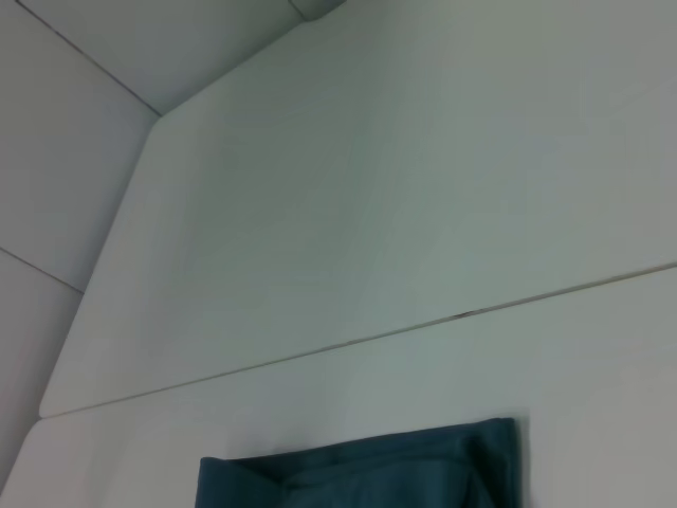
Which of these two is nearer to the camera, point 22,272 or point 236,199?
point 236,199

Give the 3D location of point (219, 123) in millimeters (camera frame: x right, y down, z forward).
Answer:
(-205, -220, 1052)

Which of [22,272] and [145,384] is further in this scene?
[22,272]

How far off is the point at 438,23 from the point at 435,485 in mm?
536

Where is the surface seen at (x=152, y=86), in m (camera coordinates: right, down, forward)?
(-0.362, -0.323, 1.218)

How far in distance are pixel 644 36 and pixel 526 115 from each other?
0.109 metres

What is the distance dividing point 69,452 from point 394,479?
1.736ft

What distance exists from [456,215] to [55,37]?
90.2 centimetres

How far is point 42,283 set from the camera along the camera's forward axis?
1.042 m

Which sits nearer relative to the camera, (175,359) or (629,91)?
(629,91)

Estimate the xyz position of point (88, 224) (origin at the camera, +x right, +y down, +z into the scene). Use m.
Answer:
(-0.446, -0.057, 1.123)

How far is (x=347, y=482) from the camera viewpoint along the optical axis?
48.8cm

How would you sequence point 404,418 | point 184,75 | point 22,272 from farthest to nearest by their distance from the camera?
1. point 184,75
2. point 22,272
3. point 404,418

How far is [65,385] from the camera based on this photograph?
3.031 ft

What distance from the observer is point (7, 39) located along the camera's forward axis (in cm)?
106.8

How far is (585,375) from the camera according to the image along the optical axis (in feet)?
1.342

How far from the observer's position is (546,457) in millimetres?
398

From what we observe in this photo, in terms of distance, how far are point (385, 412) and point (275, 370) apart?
15.4 cm

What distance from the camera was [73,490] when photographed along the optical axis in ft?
2.498

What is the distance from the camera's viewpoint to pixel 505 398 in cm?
43.8

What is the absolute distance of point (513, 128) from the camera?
0.575 m

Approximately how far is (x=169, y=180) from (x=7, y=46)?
0.346 metres

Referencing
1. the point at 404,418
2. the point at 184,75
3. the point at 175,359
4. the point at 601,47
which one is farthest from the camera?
the point at 184,75
